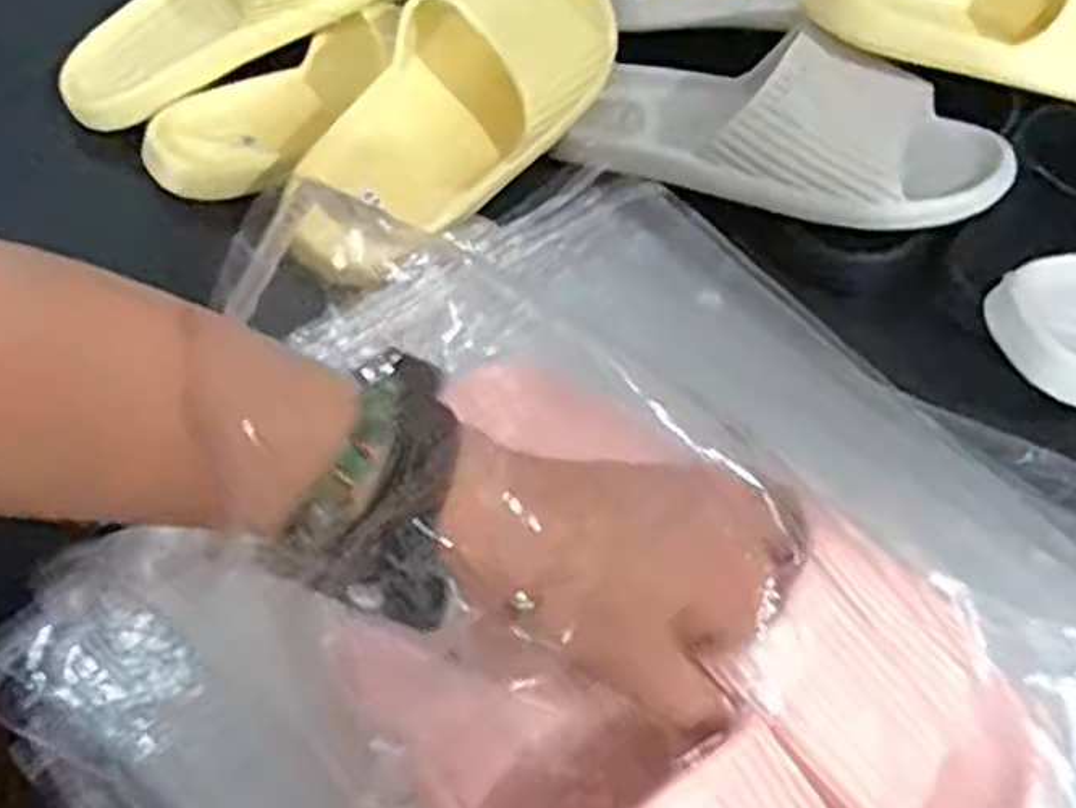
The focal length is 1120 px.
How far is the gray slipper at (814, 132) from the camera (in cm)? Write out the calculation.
Opposite edges: (610, 76), (1015, 179)
Actual span across the view ~ 24.3 cm
Apparent span = sqrt((1015 - 610)**2 + (179 - 76)**2) = 418 px
Depth = focal length * actual span / apparent span = 1120 * 24.3 / 418 = 65.1 cm
